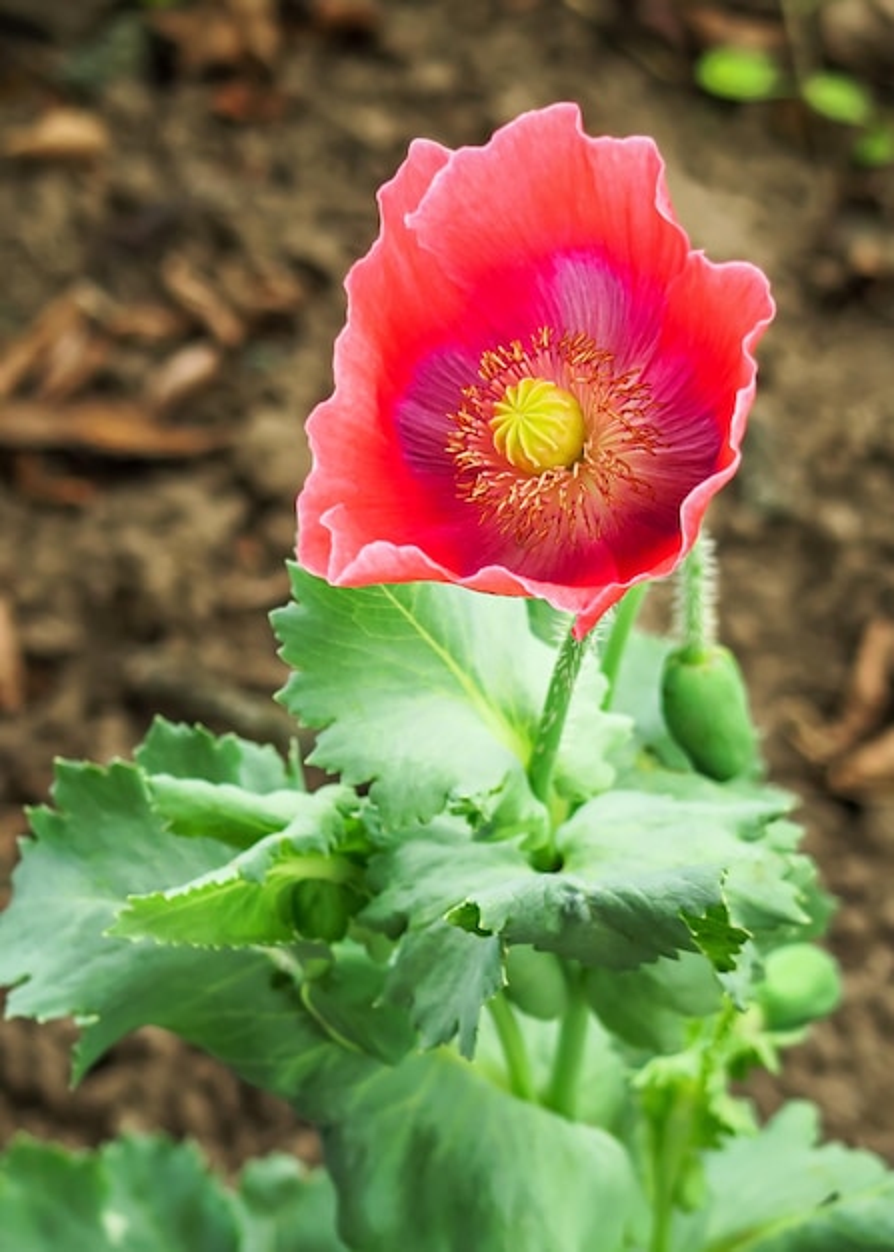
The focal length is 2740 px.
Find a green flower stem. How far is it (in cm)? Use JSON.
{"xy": [555, 717], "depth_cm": 55.7}
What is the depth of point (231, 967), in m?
0.626
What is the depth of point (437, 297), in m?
0.531
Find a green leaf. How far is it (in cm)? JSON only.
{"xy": [547, 907], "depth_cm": 53.8}
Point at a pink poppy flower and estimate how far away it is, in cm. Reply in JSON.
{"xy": [531, 377], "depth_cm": 54.5}
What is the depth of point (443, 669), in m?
0.582
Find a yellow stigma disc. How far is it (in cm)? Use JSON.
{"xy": [539, 427], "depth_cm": 52.7}
